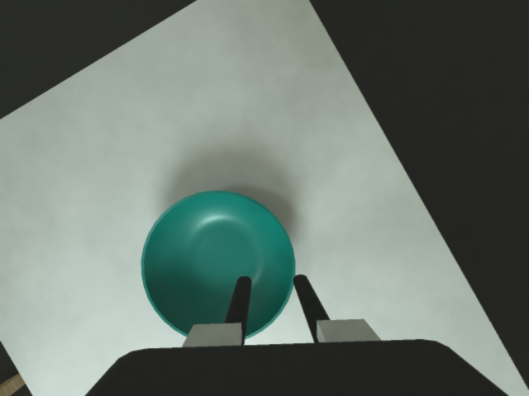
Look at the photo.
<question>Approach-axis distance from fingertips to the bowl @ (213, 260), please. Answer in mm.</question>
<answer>The bowl @ (213, 260): 67 millimetres.</answer>
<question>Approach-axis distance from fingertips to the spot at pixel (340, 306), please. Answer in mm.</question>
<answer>The spot at pixel (340, 306): 68 millimetres.</answer>
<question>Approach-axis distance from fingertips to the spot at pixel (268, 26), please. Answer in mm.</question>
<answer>The spot at pixel (268, 26): 66 millimetres.</answer>
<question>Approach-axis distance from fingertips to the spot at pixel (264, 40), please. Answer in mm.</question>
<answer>The spot at pixel (264, 40): 66 millimetres.</answer>
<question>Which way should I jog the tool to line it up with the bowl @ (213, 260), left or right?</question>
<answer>It's left for the bowl @ (213, 260).</answer>
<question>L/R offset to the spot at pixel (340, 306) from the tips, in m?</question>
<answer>Best guess: 0.085 metres to the right.</answer>
